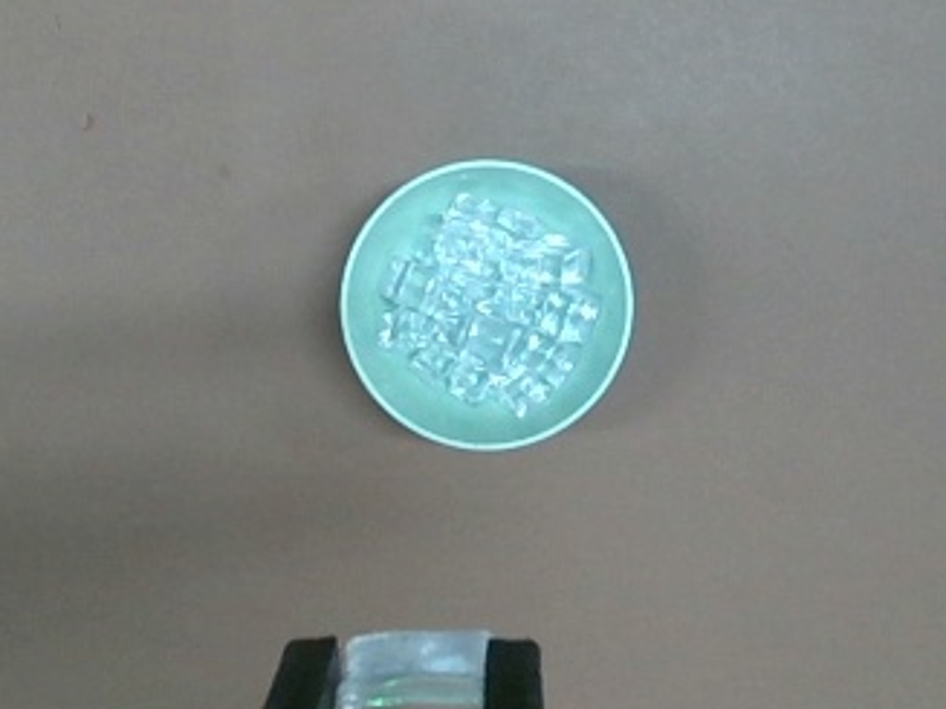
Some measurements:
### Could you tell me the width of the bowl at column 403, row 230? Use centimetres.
Close to 13.7 centimetres.

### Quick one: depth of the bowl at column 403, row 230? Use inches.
Estimated at 21.4 inches.

